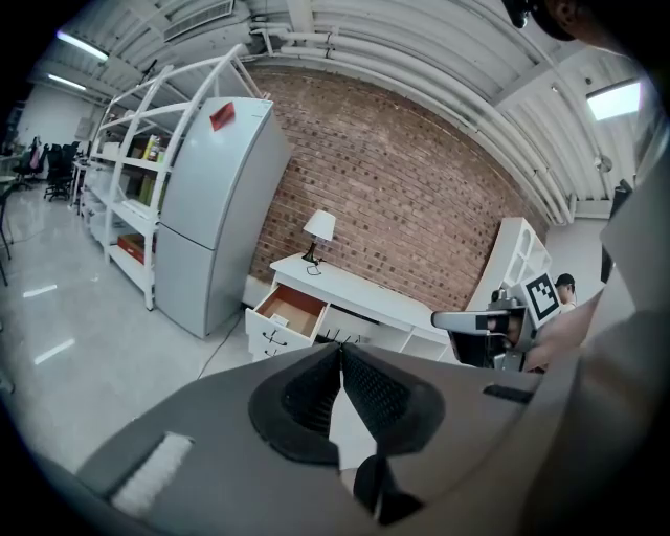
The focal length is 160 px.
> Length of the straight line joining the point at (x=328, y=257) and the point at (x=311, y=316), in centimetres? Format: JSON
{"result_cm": 58.7}
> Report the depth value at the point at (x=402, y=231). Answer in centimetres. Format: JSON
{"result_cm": 130.5}
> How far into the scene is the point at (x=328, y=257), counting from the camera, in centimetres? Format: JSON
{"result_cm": 134.6}
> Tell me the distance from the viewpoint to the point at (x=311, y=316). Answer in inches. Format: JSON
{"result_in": 35.4}
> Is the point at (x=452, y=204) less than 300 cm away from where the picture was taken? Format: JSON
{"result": true}
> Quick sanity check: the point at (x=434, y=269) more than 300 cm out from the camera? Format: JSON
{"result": false}
